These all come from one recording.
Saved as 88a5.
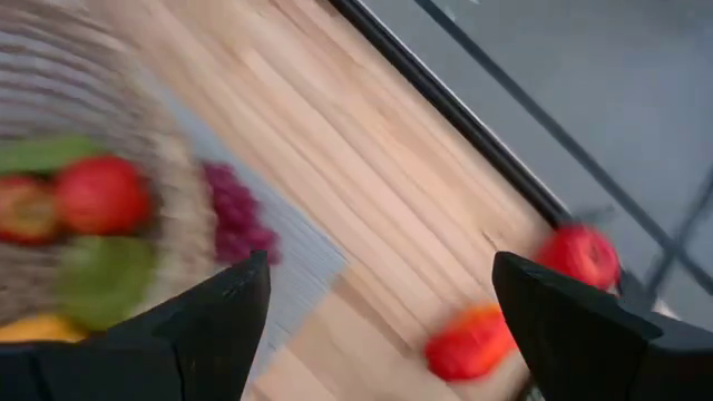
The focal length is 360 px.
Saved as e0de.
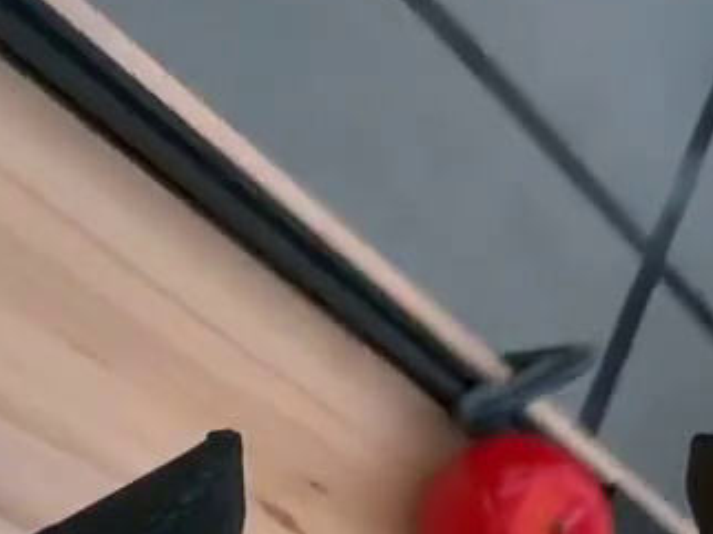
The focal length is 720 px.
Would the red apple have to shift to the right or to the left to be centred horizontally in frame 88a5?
right

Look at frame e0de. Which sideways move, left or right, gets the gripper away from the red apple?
left

